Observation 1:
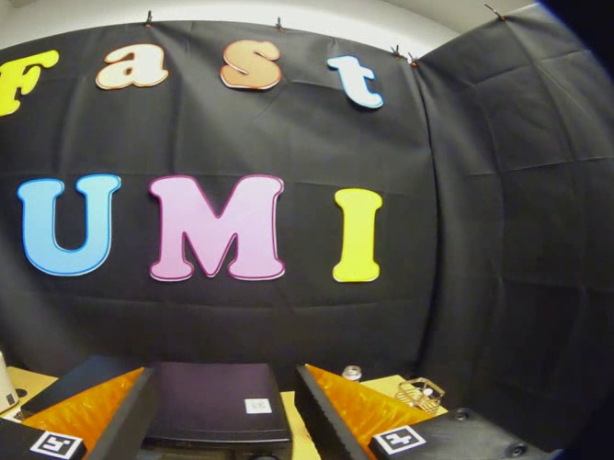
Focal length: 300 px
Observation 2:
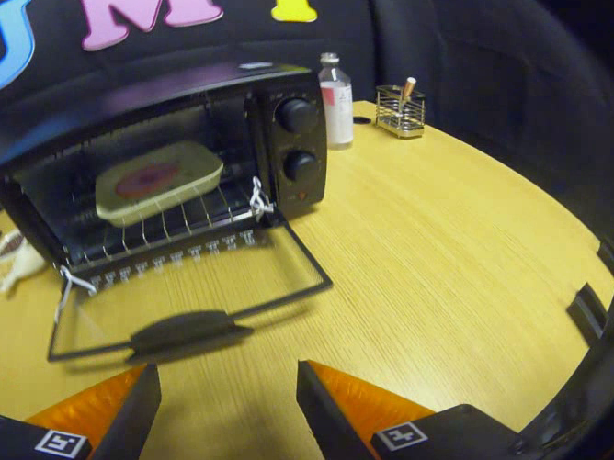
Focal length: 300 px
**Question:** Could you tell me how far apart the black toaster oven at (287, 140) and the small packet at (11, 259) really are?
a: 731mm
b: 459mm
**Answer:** b: 459mm

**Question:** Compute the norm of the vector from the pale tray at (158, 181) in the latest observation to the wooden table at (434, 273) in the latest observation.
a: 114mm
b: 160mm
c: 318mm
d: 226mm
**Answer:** c: 318mm

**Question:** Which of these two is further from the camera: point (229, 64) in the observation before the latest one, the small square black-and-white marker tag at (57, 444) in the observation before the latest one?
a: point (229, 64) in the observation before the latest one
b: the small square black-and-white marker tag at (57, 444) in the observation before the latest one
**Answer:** a: point (229, 64) in the observation before the latest one

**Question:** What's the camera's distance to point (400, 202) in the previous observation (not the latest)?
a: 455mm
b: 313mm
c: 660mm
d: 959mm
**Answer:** d: 959mm

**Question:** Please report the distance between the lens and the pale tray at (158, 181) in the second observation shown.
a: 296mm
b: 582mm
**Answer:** a: 296mm

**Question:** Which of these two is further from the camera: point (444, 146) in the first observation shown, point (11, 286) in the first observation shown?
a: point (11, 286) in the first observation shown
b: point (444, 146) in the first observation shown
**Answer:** b: point (444, 146) in the first observation shown

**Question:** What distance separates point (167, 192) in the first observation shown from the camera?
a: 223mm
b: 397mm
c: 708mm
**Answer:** c: 708mm

